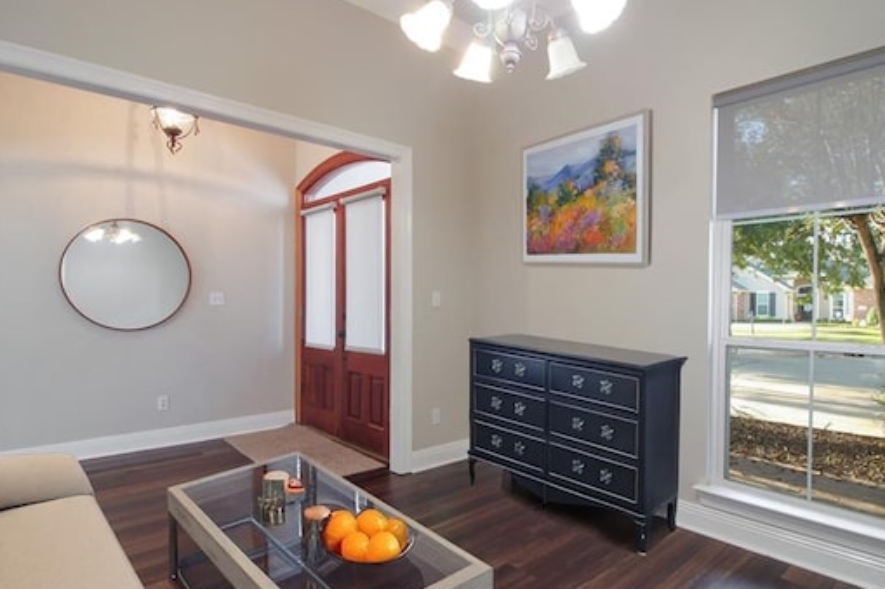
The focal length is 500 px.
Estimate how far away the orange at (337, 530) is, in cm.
170.5
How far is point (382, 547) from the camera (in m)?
1.618
